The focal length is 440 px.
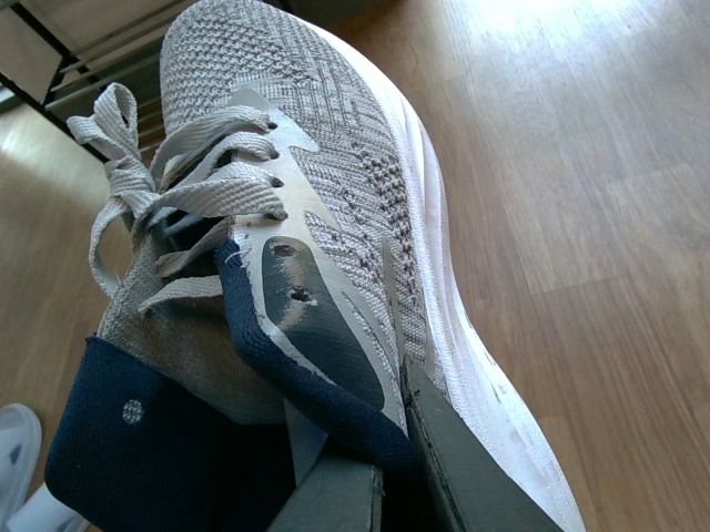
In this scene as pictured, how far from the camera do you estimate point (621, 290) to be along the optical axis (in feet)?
1.716

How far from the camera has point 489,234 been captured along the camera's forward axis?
0.615 metres

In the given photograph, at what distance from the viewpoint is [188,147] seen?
128 millimetres

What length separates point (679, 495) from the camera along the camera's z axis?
42.7cm

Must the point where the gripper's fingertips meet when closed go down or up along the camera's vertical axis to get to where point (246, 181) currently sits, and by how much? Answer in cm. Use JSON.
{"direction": "up", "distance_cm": 4.2}

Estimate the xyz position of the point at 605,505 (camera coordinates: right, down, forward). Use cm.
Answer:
(25.3, 23.8, 44.2)

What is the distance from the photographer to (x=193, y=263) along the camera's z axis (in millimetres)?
103

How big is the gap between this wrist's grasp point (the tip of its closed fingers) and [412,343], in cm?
1.7

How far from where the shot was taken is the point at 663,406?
0.459m

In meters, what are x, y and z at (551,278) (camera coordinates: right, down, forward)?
(0.250, 0.010, 0.560)

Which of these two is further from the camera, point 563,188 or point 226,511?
point 563,188

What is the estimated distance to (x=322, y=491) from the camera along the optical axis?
2.35 inches

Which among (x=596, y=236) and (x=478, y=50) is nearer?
(x=596, y=236)

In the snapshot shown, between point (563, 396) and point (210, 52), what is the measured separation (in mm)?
498

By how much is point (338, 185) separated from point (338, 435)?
7.1 cm

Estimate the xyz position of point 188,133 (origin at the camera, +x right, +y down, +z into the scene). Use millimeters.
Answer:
(-48, -40, 127)

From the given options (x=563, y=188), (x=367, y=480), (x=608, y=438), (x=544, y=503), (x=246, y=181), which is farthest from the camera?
(x=563, y=188)

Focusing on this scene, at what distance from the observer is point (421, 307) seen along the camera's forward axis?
0.409 feet

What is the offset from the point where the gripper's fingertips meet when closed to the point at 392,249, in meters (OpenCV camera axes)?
(0.002, -0.028, 0.020)

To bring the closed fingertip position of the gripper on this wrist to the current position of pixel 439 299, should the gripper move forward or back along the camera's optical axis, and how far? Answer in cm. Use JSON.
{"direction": "forward", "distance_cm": 3.5}

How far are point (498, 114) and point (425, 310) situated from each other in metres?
0.657

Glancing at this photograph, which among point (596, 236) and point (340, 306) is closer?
point (340, 306)

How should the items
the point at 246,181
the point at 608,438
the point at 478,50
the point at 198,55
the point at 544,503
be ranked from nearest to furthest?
the point at 246,181 → the point at 544,503 → the point at 198,55 → the point at 608,438 → the point at 478,50

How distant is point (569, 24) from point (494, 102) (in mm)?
187

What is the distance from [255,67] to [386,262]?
88 mm

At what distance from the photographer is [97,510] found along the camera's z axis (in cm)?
9.6

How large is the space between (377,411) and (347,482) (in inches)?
0.46
